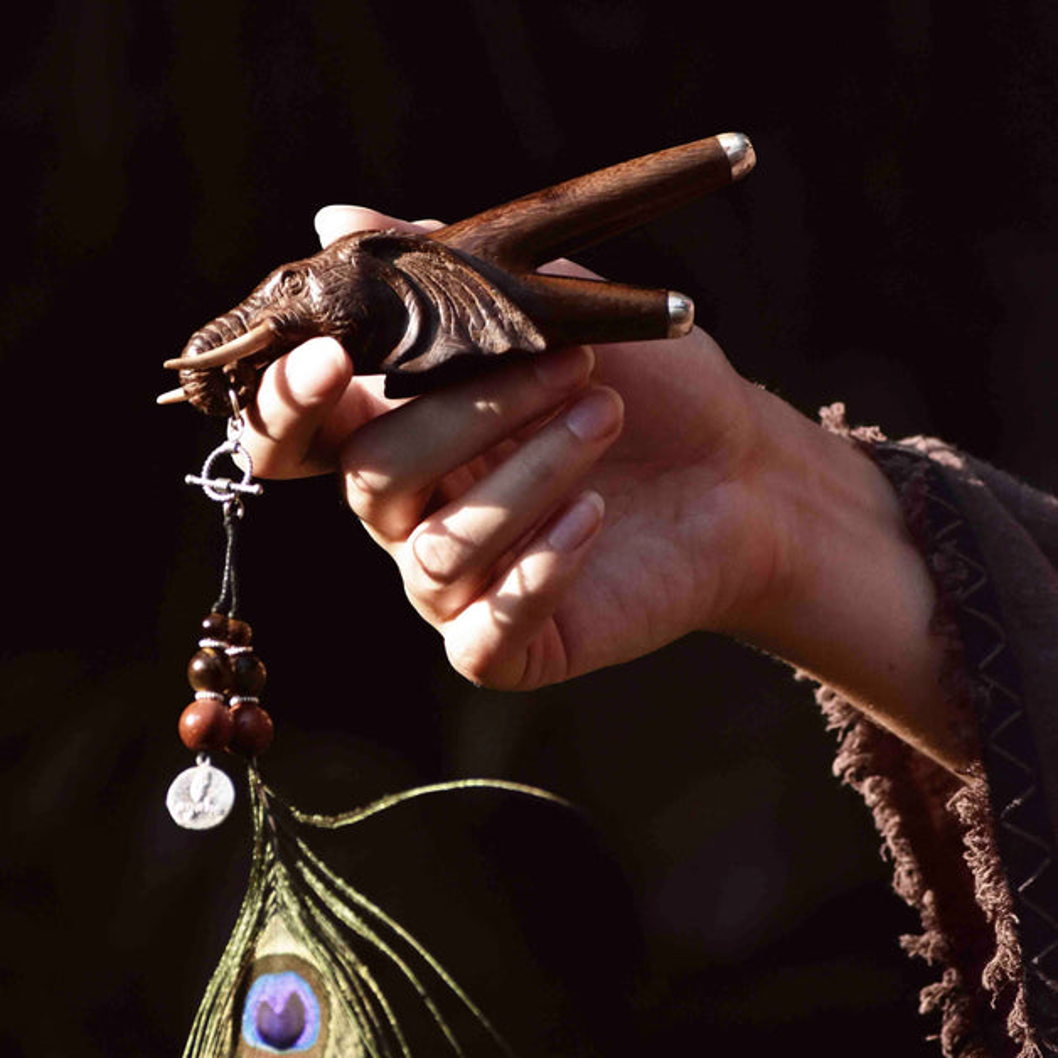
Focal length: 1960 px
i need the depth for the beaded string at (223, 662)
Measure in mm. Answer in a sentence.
The beaded string at (223, 662) has a depth from the camera of 333 mm.
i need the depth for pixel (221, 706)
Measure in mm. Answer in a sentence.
Pixel (221, 706) has a depth from the camera of 332 mm.
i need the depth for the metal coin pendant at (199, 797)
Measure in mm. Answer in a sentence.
The metal coin pendant at (199, 797) has a depth from the camera of 327 mm.
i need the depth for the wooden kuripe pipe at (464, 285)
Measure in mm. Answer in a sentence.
The wooden kuripe pipe at (464, 285) has a depth from the camera of 341 mm.
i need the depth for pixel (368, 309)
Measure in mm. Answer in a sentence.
Pixel (368, 309) has a depth from the camera of 335 mm.
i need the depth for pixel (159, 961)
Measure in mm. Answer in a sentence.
Pixel (159, 961) has a depth from the camera of 481 mm.
